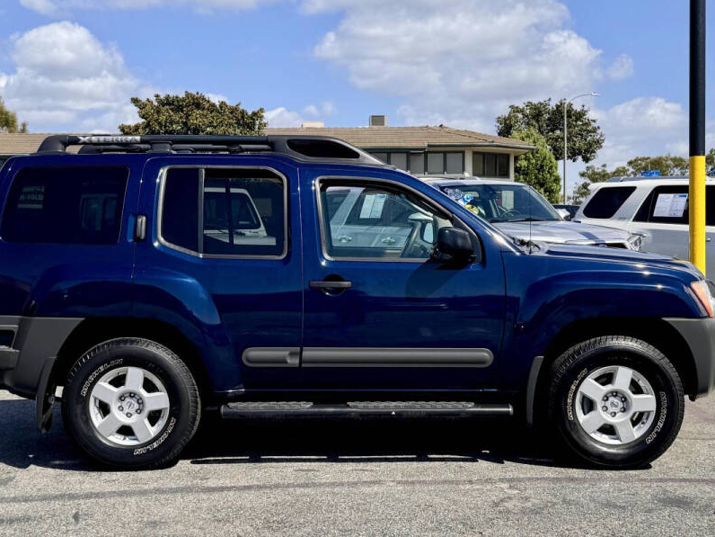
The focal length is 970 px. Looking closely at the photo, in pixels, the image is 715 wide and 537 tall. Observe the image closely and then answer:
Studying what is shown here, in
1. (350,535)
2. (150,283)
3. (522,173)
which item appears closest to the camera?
(350,535)

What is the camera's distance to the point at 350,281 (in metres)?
5.85

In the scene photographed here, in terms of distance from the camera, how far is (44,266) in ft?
19.3

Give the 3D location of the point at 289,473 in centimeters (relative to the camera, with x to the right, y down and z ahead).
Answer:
(-42, 125, 590)

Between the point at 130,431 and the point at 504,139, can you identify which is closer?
the point at 130,431

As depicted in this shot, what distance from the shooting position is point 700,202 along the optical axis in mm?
10291

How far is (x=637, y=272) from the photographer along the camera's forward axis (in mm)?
5992

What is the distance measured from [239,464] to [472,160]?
44.3 meters

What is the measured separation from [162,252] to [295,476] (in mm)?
1583

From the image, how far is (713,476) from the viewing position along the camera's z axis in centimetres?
577

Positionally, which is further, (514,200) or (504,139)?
(504,139)

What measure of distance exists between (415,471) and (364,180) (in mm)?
1841

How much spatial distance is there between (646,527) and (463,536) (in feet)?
3.05

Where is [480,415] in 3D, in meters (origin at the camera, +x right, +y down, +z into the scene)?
(0.75, 0.89, 5.89)

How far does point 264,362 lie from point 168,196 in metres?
1.20

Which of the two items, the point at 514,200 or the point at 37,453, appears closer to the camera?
the point at 37,453

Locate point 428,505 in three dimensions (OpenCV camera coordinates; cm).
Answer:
(38, 128, 520)

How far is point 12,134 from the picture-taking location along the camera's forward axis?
4763 cm

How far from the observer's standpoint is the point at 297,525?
487 centimetres

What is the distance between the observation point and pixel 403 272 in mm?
5879

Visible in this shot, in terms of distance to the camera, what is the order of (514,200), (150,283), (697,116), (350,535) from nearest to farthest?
(350,535), (150,283), (697,116), (514,200)

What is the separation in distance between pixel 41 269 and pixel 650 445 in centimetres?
387

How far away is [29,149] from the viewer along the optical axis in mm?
45387
